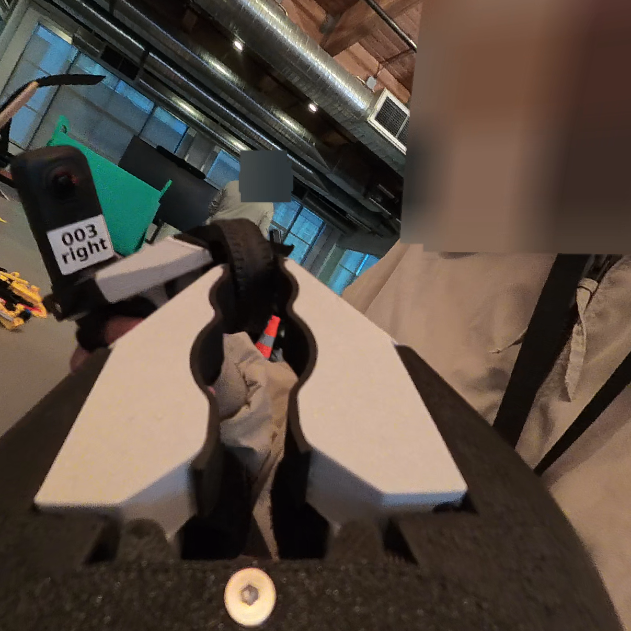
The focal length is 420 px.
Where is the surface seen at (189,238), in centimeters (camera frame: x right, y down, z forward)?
(-5.6, -3.3, 17.2)

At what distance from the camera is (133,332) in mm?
93

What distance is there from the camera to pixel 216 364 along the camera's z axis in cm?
10.5

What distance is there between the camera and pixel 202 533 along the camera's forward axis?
0.241 meters

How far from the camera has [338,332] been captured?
10.1 centimetres

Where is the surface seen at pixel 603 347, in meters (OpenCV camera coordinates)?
(0.147, 0.016, 0.248)

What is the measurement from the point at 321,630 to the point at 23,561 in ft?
0.131

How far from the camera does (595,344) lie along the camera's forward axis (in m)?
0.252

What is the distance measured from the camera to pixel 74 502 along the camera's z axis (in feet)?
0.196

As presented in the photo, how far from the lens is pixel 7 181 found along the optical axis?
227.7 cm

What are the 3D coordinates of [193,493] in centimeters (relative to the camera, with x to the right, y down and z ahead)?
(-2.1, 3.0, 6.9)

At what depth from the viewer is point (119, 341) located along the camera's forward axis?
0.091 m

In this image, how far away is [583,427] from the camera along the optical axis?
224mm
